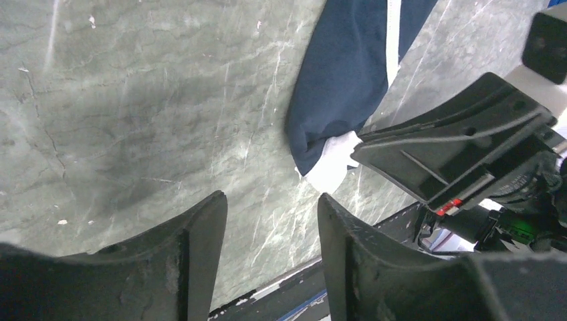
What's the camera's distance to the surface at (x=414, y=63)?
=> The estimated depth of the surface at (x=414, y=63) from the camera is 10.4 inches.
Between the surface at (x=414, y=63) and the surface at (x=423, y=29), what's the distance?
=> The surface at (x=414, y=63) and the surface at (x=423, y=29) are 1.2 inches apart.
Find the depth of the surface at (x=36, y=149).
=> The range from the camera to the surface at (x=36, y=149) is 4.5 inches.
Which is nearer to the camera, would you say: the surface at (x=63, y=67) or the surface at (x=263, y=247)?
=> Of the surface at (x=263, y=247) and the surface at (x=63, y=67), the one nearer the lens is the surface at (x=63, y=67).
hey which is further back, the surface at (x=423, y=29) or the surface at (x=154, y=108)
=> Between the surface at (x=154, y=108) and the surface at (x=423, y=29), the one that lies farther from the camera is the surface at (x=423, y=29).
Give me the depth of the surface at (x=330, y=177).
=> In camera coordinates, the surface at (x=330, y=177) has a depth of 8.5 inches.
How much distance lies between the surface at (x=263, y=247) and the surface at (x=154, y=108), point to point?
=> The real-world distance between the surface at (x=263, y=247) and the surface at (x=154, y=108) is approximately 5.7 inches.
